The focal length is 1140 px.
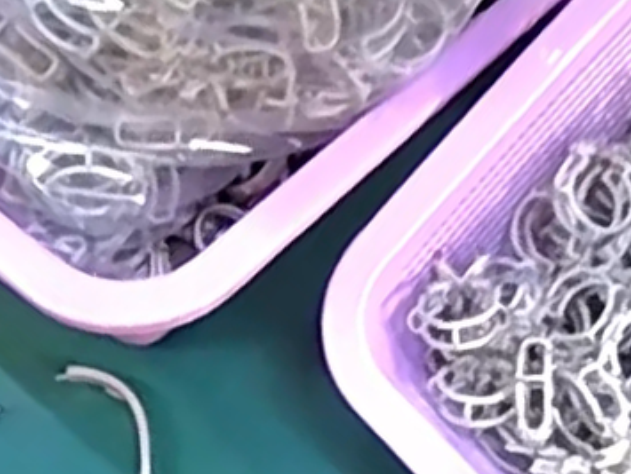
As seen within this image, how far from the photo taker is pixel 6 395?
1.162 ft

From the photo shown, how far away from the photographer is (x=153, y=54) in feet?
0.956

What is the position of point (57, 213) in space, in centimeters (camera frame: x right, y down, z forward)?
(-7.4, -0.7, 32.8)

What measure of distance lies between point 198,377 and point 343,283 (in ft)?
0.227

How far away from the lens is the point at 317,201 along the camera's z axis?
1.025ft

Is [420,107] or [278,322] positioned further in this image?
[278,322]

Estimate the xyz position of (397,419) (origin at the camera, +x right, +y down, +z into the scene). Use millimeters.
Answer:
(23, 51, 314)

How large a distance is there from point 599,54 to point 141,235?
0.480ft

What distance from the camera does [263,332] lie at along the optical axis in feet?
1.239

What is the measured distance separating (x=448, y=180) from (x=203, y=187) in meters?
0.076

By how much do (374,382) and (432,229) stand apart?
0.159 feet

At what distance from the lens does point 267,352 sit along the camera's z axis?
374 mm

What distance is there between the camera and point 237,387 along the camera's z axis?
36.5cm

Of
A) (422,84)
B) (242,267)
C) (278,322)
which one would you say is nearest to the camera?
(242,267)

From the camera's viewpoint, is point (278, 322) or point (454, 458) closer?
point (454, 458)

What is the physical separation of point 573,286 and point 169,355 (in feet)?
0.422

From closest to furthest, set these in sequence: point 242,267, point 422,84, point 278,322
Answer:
1. point 242,267
2. point 422,84
3. point 278,322

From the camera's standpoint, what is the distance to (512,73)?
0.328 metres

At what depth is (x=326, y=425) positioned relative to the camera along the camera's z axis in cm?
36.3

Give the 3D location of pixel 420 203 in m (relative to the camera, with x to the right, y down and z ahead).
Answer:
(0.030, -0.010, 0.325)

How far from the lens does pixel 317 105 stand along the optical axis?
0.326 metres

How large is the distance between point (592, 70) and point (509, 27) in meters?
0.029

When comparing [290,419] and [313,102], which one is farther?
[290,419]
